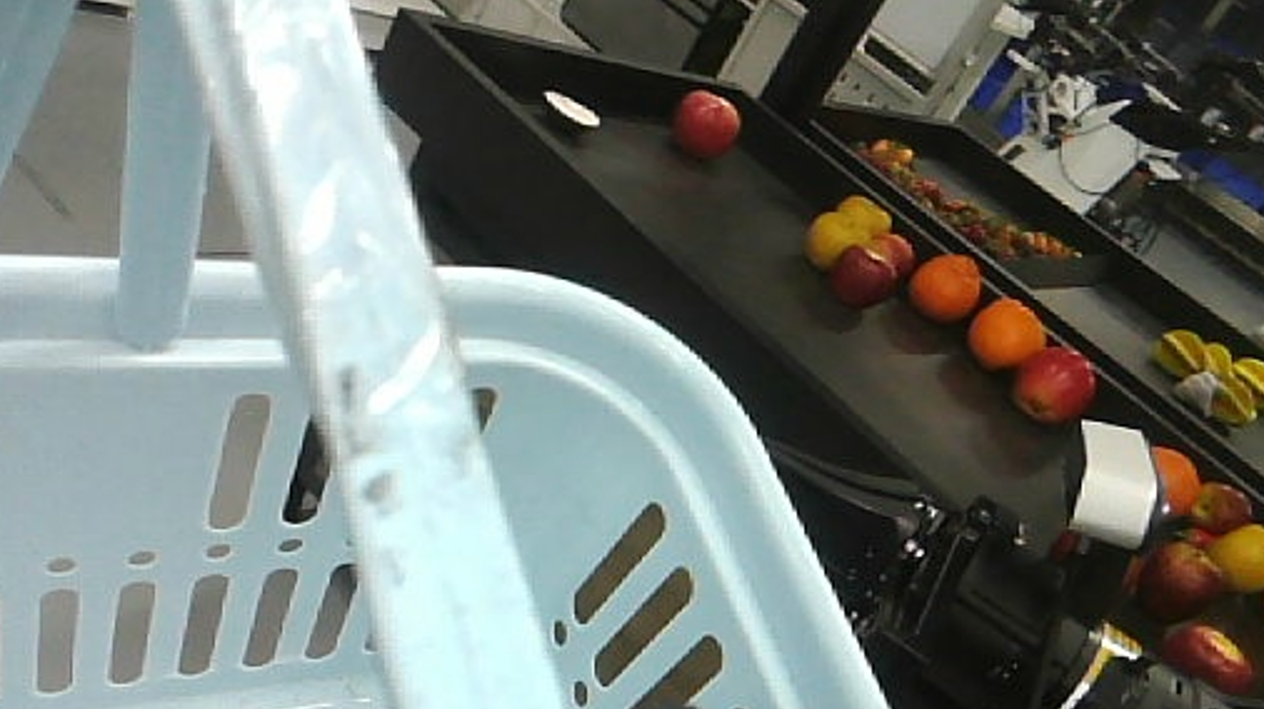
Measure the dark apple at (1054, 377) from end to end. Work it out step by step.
Real span ≈ 9.3 cm
Opposite edges: (1054, 348), (1054, 423)
Span in the image = 423 - 348 = 75 px
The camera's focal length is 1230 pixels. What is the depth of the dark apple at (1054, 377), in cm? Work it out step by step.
Depth = focal length × real span / span in the image = 1230 × 9.3 / 75 = 152.5 cm
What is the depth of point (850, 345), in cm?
145.0
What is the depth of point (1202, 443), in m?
1.633
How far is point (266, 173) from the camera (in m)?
0.101
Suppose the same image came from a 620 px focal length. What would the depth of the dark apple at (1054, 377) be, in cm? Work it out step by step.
Depth = focal length × real span / span in the image = 620 × 9.3 / 75 = 76.9 cm
